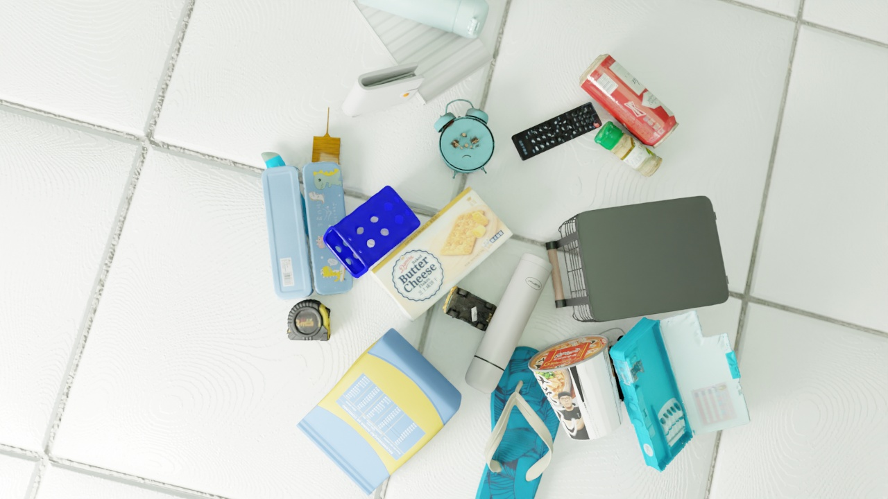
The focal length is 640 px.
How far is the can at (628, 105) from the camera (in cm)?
103.7
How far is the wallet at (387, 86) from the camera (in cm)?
99.8
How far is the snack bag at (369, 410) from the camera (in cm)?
94.6
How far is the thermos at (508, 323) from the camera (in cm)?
98.5
